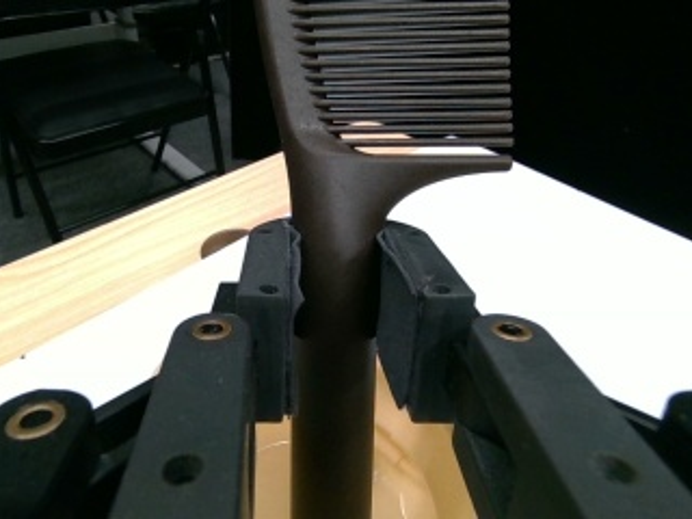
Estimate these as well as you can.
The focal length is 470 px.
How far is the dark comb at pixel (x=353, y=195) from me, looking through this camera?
About 3.9 inches.
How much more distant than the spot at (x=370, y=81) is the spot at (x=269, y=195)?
About 11.2 inches.
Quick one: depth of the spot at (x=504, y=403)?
About 2.5 inches.
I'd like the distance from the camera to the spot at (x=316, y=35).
About 4.0 inches.
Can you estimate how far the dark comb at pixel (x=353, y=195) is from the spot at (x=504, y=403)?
About 2.0 inches.
